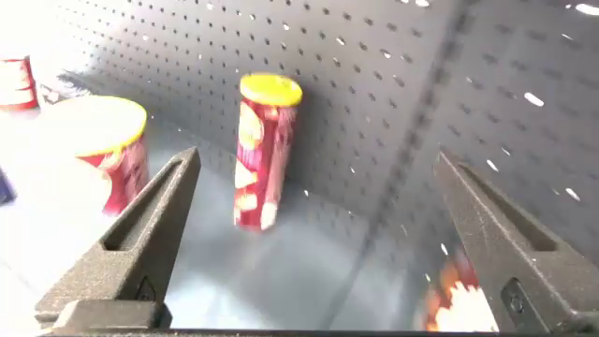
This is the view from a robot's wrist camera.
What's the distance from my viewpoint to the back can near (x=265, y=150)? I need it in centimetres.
35 centimetres

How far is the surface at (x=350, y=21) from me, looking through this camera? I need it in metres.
0.31 metres

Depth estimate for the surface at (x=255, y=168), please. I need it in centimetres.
37 centimetres

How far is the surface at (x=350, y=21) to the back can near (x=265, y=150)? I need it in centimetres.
16 centimetres

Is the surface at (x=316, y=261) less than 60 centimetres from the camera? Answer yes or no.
yes

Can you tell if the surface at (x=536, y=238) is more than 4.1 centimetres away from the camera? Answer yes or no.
yes

